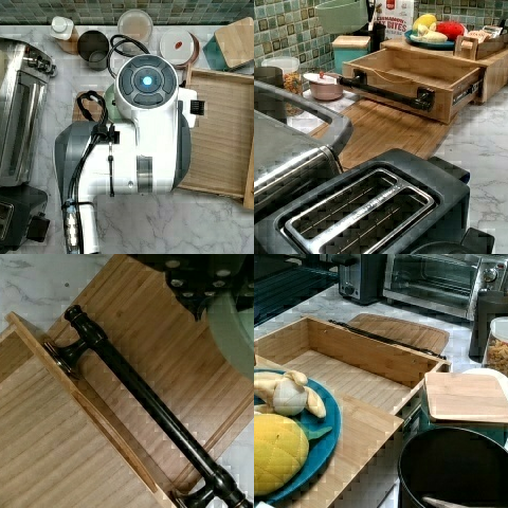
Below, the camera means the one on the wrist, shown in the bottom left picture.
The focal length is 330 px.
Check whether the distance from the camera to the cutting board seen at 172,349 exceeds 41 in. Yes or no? no
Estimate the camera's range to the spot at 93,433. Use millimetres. 444 mm
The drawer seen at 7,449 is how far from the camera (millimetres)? 457 mm
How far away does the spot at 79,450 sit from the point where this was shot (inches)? 17.5 in
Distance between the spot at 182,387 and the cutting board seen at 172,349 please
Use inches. 2.2 in
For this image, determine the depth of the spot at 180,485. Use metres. 0.428 m
